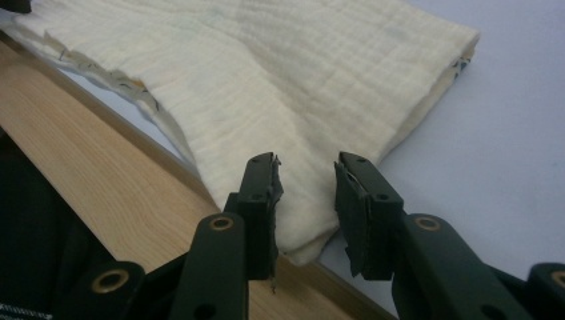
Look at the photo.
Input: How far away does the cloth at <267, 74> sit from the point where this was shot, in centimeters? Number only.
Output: 15.9
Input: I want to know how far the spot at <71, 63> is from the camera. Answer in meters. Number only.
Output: 0.191
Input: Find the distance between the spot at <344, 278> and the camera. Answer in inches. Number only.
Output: 4.6
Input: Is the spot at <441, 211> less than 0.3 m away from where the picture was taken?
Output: Yep
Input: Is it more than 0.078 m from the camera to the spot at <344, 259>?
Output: Yep
